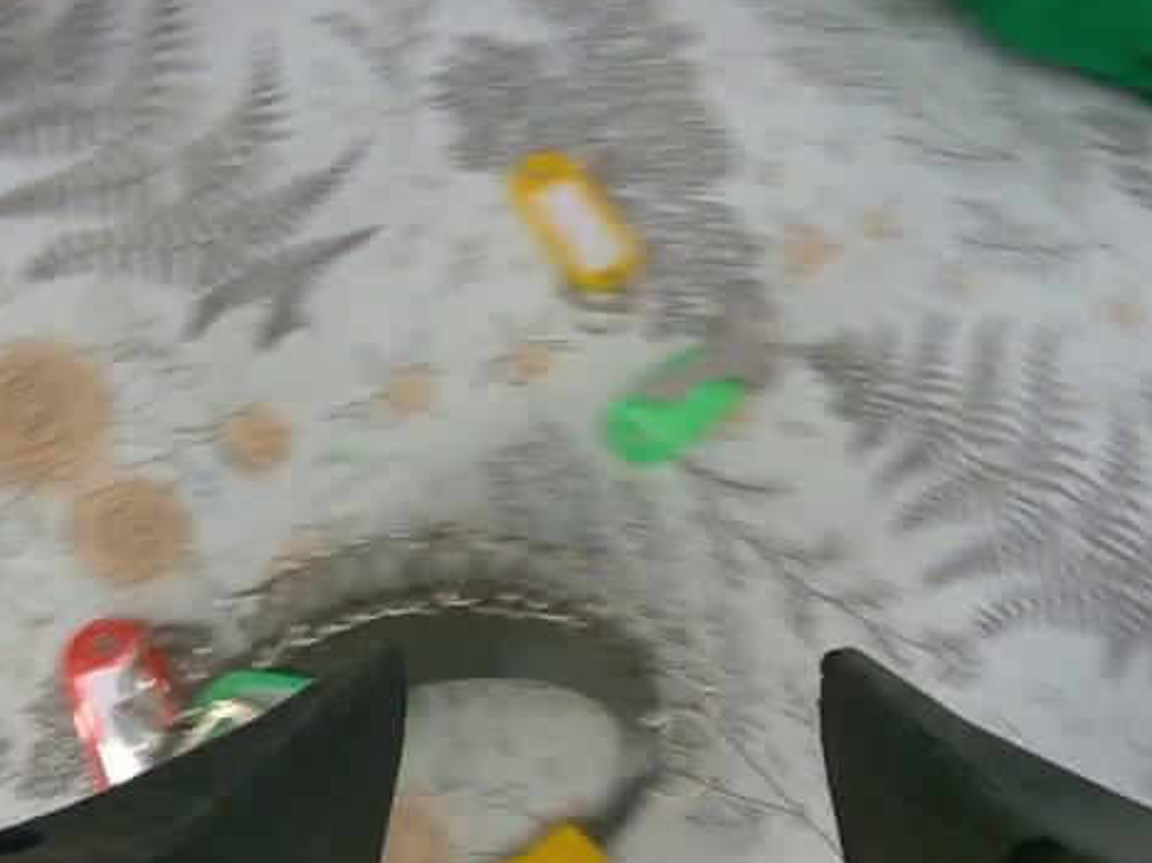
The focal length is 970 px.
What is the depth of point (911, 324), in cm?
30.0
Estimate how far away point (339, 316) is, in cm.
26.7
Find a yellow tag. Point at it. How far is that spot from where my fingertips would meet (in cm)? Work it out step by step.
Where the fingertips would meet: pixel (611, 672), depth: about 14.9 cm
Yellow tag: pixel (561, 200), depth: about 28.2 cm
Forward = object depth - fingertip depth = 28.2 - 14.9 = 13.3 cm
Right of the fingertips: about -1.5 cm
Down from the fingertips: about -12.1 cm
Total distance = sqrt(forward^2 + right^2 + down^2) = sqrt(13.3^2 + (-1.5)^2 + (-12.1)^2) = 18.0 cm
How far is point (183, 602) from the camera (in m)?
0.25
